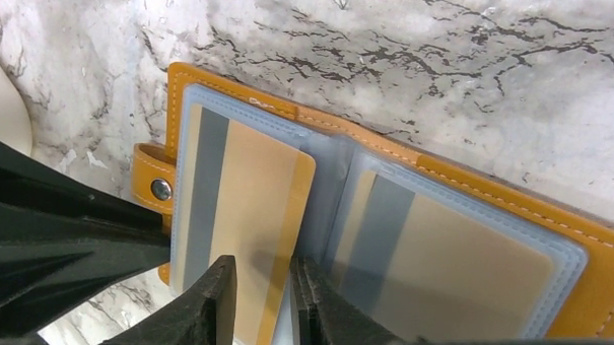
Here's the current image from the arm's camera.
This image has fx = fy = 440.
The separation between the fingertips and the card holder at pixel (599, 268) measures 9.3 cm.
